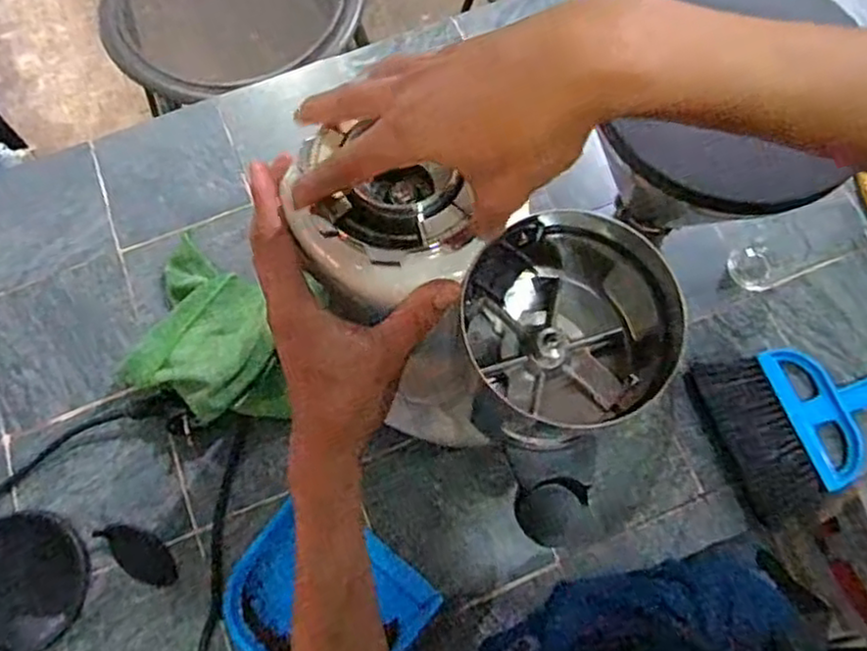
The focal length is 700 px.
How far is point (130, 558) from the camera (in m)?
0.63
